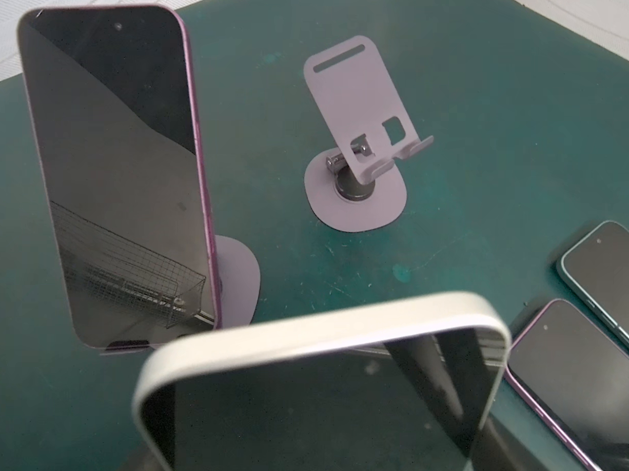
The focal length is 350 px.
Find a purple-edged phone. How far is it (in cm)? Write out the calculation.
Position in the image: (119, 169)
Edges: (45, 186), (202, 160)
Span in pixels = √((202 − 45)² + (186 − 160)²) = 159 px
True span ≈ 7.2 cm
Distance = focal length × true span ÷ span in pixels = 350 × 7.2 ÷ 159 = 15.8 cm
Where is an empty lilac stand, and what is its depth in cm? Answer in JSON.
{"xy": [361, 116], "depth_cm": 22.3}
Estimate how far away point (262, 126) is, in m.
0.314
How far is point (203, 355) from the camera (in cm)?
5.7
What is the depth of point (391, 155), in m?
0.229
